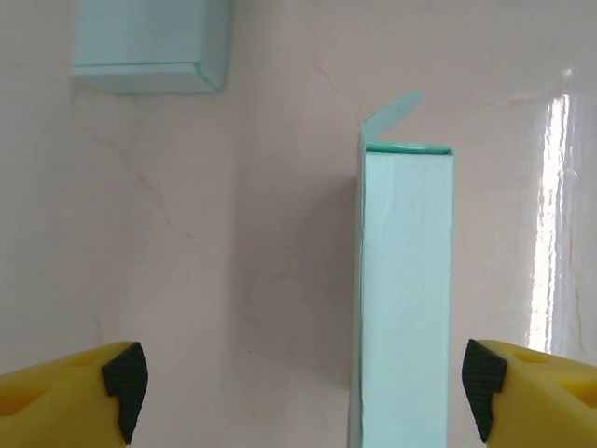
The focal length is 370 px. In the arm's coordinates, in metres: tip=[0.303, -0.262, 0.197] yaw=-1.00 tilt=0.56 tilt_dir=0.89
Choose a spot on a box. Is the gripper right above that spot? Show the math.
Box: pixel (135, 46)
Where the gripper would land: (352, 290)
Offset right in the image: about -0.143 m
Offset up in the image: about 0.175 m
Image right, in the arm's axes = (cos(yaw), sin(yaw)) = (cos(-1.00), sin(-1.00)) = (0.540, -0.841)
Image up, in the arm's axes = (-sin(yaw), cos(yaw)) = (0.841, 0.540)
Move = offset right * image right + offset up * image up = -0.143 * (0.540, -0.841) + 0.175 * (0.841, 0.540) = (0.070, 0.215) m
New position = tip + move = (0.303, -0.262) + (0.070, 0.215) = (0.373, -0.047) m
Length of the move = sqrt(0.070^2 + 0.215^2) = 0.226 m
Lined up (within 0.02 m)? 0.226 >= 0.02, so no
